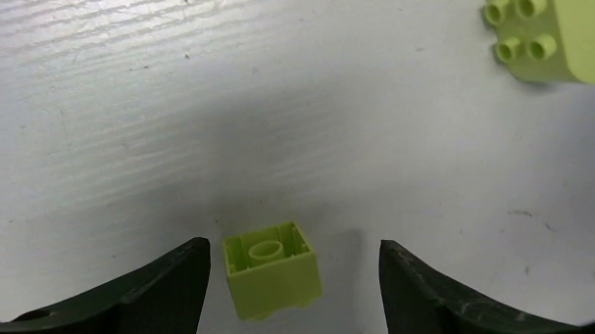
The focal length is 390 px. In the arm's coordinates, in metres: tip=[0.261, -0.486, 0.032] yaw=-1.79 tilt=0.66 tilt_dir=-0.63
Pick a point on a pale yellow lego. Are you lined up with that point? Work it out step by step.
Pale yellow lego: pixel (273, 271)
Where the gripper would land if it went straight down: (292, 247)
Error right in the image ~ -0.011 m
Error up in the image ~ -0.001 m
Image right, in the arm's axes = (cos(yaw), sin(yaw)) = (cos(-1.79), sin(-1.79)) = (-0.217, -0.976)
Image up, in the arm's axes = (-sin(yaw), cos(yaw)) = (0.976, -0.217)
Move = error right * image right + error up * image up = -0.011 * (-0.217, -0.976) + (-0.001) * (0.976, -0.217) = (0.001, 0.011) m
Target = tip + move = (0.261, -0.486) + (0.001, 0.011) = (0.262, -0.475) m
Distance to move = sqrt(0.001**2 + 0.011**2) = 0.011 m
Lined up (within 0.02 m)? 0.011 < 0.02, so yes
